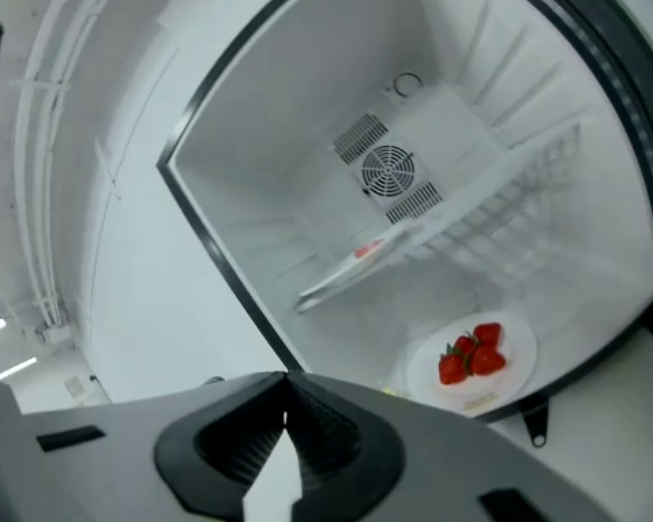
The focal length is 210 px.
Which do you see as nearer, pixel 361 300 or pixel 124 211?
pixel 361 300

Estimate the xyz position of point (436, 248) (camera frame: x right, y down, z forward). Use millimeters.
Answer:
(183, -21, 329)

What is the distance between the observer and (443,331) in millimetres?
298

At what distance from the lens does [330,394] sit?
0.077 meters

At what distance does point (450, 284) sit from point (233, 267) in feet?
1.102

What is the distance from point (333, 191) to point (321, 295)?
0.208 m

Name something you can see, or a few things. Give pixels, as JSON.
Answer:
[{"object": "strawberry plate", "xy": [476, 360]}, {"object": "shrimp plate", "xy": [367, 262]}]

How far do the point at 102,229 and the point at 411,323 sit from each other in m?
1.952

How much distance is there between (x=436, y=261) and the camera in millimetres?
333

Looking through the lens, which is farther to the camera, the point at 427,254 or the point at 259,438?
the point at 427,254

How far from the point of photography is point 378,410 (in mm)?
66

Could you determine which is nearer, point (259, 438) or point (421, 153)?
point (259, 438)

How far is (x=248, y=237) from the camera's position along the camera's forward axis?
233 millimetres

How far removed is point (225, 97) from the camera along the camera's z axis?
167mm

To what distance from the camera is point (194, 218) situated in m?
0.198

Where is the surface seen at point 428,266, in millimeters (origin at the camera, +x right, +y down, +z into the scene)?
(173, 8, 338)

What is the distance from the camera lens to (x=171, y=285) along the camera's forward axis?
2.742 ft

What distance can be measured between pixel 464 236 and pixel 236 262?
0.338 meters
